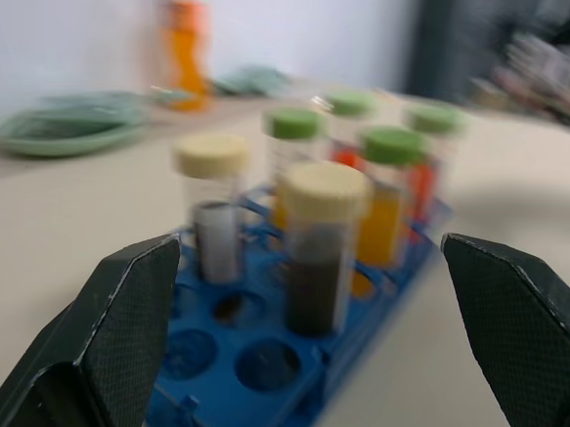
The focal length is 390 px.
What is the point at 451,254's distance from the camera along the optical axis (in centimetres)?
9.8

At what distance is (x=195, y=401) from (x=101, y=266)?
3.74 inches

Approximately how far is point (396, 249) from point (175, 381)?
0.451 feet

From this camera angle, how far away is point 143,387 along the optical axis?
7.3 cm

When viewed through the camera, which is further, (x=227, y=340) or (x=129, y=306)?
(x=227, y=340)

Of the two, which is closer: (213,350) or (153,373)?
(153,373)

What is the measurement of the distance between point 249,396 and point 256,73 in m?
0.780

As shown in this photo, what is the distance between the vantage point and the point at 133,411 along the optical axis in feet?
0.226

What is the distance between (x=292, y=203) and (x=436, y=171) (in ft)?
0.478

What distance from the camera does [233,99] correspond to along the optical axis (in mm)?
755

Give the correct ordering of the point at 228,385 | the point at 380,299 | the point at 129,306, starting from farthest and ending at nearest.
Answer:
the point at 380,299 → the point at 228,385 → the point at 129,306

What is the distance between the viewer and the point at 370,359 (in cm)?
22.5

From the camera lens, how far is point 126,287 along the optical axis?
0.069 meters

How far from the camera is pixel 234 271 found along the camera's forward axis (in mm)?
212

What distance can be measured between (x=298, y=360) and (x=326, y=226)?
2.37 inches

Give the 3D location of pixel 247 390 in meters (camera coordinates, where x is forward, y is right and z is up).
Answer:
(0.152, -0.015, -0.070)

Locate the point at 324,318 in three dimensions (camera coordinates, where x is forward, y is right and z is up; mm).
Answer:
(175, 18, -47)

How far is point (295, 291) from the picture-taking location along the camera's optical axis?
174mm

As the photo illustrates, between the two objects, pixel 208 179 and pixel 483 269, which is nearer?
pixel 483 269

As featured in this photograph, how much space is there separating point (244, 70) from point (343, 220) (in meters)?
0.749

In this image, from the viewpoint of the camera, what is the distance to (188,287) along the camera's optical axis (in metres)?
0.206

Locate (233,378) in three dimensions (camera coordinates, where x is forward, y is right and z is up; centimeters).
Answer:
(15.6, -2.1, -6.7)

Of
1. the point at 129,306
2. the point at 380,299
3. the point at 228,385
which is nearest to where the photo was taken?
the point at 129,306
